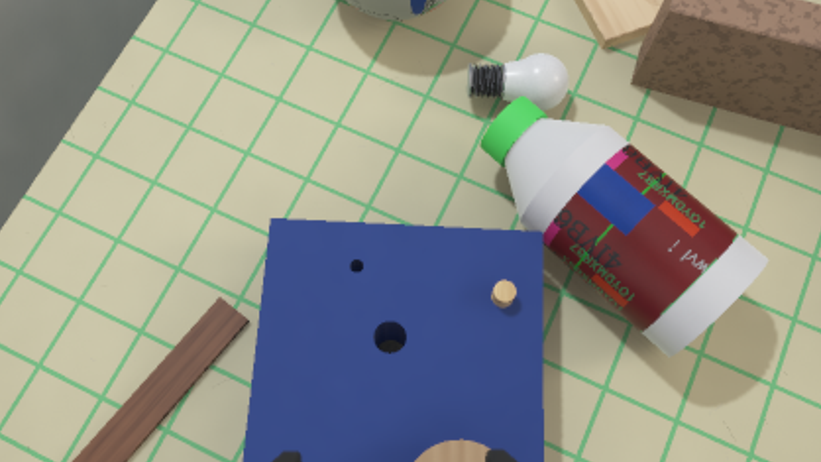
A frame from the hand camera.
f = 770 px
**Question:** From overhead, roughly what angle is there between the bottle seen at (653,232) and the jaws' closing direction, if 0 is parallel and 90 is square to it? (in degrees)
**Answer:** 46

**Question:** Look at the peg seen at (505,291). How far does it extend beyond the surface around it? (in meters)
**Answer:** 0.009

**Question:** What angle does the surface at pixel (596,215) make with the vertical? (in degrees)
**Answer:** 56

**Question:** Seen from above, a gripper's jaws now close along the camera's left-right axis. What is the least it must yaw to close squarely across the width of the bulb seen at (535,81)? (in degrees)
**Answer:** 89

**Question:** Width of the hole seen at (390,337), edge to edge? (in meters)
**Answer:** 0.013

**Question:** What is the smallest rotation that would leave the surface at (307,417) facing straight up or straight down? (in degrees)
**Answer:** 0

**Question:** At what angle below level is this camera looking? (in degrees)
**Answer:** 69

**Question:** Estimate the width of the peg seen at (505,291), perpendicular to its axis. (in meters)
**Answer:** 0.009

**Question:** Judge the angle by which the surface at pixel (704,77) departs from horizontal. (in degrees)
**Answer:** 90

